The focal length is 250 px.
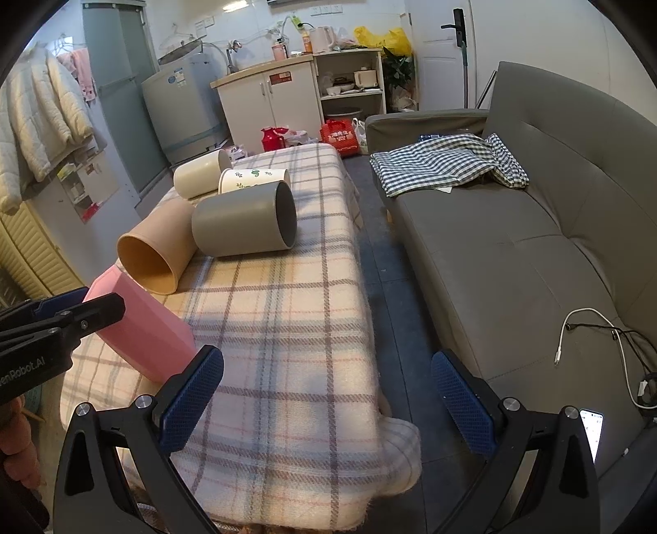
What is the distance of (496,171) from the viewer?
2.057ft

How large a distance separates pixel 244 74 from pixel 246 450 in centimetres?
198.6

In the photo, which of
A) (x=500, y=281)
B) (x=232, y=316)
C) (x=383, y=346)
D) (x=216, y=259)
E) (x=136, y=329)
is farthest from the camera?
(x=383, y=346)

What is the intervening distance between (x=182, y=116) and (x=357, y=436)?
6.771 ft

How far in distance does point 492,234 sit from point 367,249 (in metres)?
0.543

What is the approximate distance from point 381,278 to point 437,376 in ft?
2.635

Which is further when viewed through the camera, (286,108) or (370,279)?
(286,108)

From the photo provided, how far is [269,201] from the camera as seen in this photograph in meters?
0.217

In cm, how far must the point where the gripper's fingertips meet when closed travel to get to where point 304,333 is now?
6.9

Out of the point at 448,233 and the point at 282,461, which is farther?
the point at 448,233

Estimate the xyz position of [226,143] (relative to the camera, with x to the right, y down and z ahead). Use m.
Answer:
(-0.802, -1.042, 1.681)

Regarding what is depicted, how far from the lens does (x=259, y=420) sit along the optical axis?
0.150 metres

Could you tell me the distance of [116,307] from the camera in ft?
0.396

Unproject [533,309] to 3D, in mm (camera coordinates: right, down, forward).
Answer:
(398, 66, 370)

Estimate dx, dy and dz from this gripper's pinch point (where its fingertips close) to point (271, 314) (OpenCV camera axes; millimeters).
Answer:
(-50, -3, 82)

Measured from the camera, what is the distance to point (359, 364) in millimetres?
170

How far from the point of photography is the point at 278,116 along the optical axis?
1561 millimetres

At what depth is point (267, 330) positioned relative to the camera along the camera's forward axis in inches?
7.92

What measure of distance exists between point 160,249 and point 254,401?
167 millimetres

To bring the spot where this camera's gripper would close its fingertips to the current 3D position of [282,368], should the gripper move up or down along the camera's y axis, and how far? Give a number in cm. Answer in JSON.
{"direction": "down", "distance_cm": 3.2}

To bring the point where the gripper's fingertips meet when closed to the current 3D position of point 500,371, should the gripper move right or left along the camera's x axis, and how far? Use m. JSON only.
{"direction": "right", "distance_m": 0.275}

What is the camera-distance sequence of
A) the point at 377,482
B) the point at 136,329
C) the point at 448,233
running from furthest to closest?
the point at 448,233 → the point at 136,329 → the point at 377,482

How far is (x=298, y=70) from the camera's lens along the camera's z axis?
131.2 centimetres

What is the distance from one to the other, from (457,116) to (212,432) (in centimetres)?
117.5

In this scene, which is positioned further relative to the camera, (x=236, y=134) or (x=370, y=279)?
(x=236, y=134)

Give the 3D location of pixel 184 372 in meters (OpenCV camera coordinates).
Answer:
(-0.056, 0.038, 0.081)

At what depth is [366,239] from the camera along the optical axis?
1040 mm
